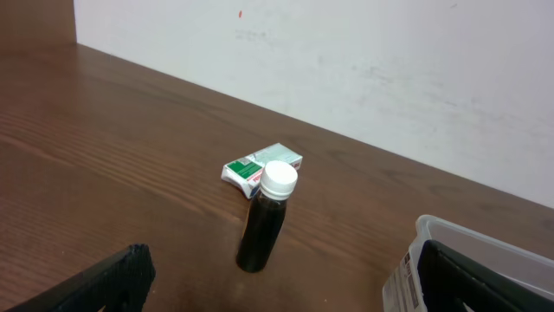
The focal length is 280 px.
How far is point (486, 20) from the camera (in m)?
0.472
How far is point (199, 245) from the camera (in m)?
0.287
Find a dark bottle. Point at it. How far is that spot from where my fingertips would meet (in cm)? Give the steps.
Where the fingertips would meet: at (276, 256), depth ≈ 9.5 cm
Dark bottle: at (280, 176), depth ≈ 23.2 cm
Forward = object depth - fingertip depth = 23.2 - 9.5 = 13.7 cm
Right of the fingertips ≈ 0.2 cm
Down from the fingertips ≈ -1.8 cm
Total distance = sqrt(forward^2 + right^2 + down^2) = sqrt(13.7^2 + 0.2^2 + (-1.8)^2) = 13.8 cm
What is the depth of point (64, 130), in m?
0.375
